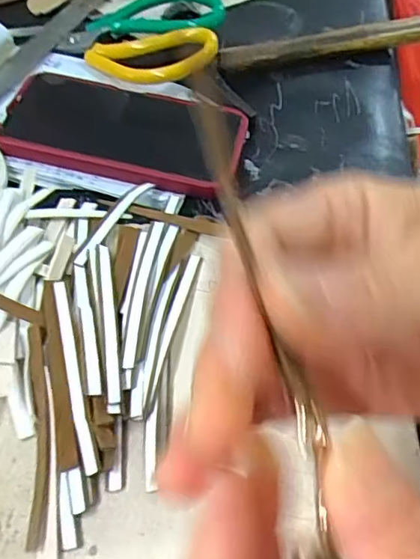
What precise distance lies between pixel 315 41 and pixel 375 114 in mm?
88

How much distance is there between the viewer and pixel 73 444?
0.233 m

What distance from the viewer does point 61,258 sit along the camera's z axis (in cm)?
29.4

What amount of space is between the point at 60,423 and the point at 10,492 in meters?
0.034

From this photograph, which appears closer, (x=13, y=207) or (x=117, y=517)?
(x=117, y=517)

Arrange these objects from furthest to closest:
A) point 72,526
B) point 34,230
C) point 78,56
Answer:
point 78,56, point 34,230, point 72,526

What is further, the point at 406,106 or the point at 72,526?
the point at 406,106

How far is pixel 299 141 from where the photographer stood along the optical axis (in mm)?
401

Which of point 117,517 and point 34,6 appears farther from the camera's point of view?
point 34,6

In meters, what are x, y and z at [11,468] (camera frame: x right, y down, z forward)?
(-0.085, 0.081, 0.234)

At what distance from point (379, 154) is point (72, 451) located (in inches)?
11.31

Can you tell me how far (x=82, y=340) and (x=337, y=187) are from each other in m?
0.155

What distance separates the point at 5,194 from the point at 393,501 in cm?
29.1

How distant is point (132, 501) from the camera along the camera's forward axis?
224 mm

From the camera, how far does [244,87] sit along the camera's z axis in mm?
430

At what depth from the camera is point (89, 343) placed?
25.7 centimetres

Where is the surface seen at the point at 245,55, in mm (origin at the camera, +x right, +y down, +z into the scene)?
(29, -178, 443)

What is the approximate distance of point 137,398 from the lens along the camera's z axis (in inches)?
9.67

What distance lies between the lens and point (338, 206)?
0.144 m

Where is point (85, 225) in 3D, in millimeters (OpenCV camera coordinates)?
(-71, -31, 315)

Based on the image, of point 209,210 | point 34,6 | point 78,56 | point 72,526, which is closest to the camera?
point 72,526

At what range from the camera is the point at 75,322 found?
0.266 metres
